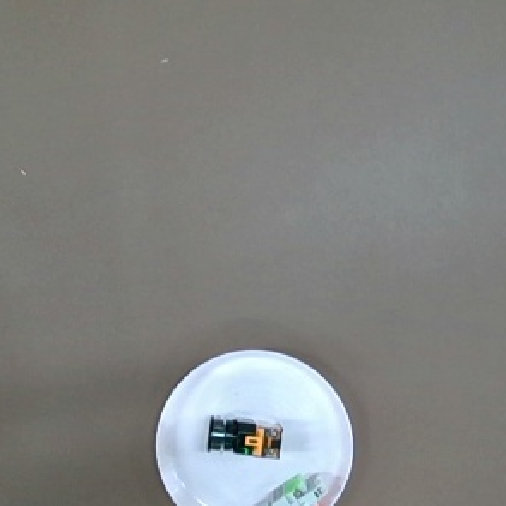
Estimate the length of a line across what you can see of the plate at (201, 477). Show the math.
True size: about 18.5 cm
Edge pixels: (156, 446), (354, 446)
Size in pixels = 354 - 156 = 198 px
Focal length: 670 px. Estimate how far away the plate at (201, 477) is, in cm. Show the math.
Depth = focal length * true size / size in pixels = 670 * 18.5 / 198 = 62.6 cm
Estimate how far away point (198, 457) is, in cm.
63.3
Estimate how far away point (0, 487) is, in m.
0.64
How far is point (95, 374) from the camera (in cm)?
63.1
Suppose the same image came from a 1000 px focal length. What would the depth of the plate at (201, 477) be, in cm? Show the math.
Depth = focal length * true size / size in pixels = 1000 * 18.5 / 198 = 93.4 cm
